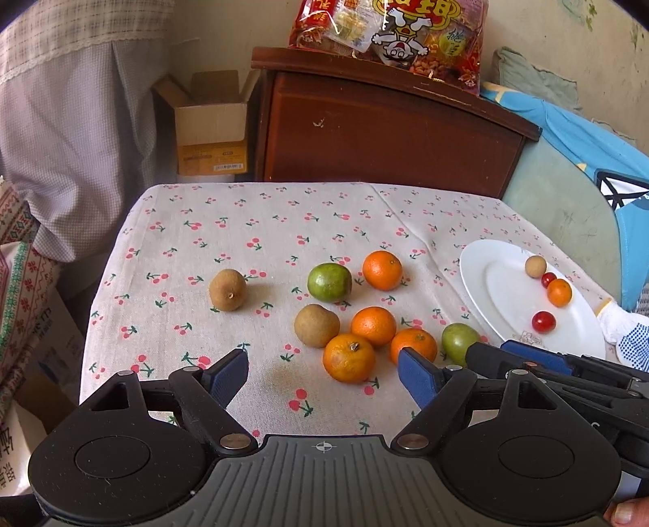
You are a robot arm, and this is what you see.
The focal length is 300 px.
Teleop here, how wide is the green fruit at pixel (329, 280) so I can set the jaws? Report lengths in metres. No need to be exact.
About 0.03 metres, judging by the image.

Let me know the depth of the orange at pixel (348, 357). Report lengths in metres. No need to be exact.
Approximately 0.17 metres.

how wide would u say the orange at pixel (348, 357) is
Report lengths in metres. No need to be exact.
It's about 0.03 metres across.

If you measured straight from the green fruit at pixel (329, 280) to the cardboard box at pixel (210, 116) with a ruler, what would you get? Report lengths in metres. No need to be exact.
Close to 0.39 metres.

